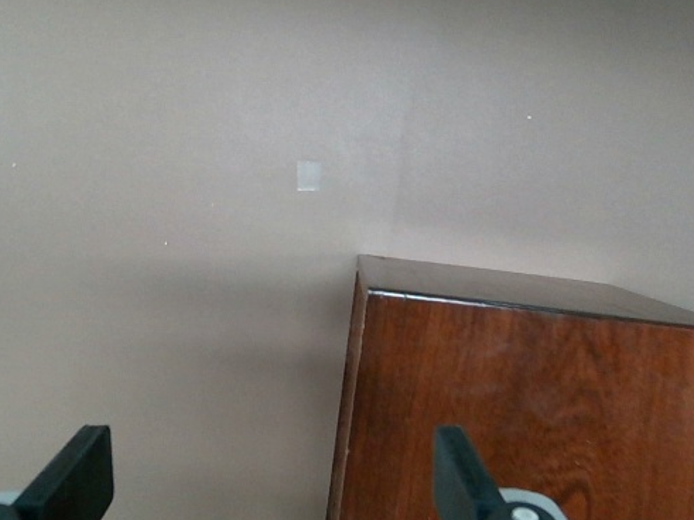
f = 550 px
Quick sanity check: is the box at (544,418) closer than 100 millimeters to the end effector tips?

No.

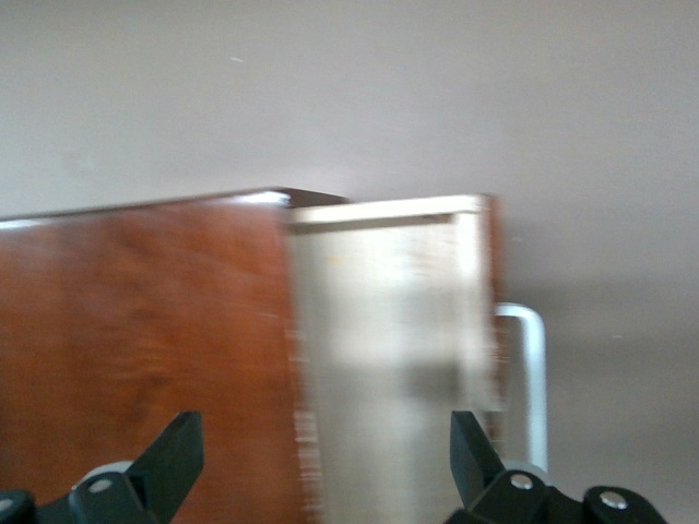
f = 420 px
Quick sanity check: is the tray at (382,326) closer than 390 millimeters to the end effector tips?

Yes.

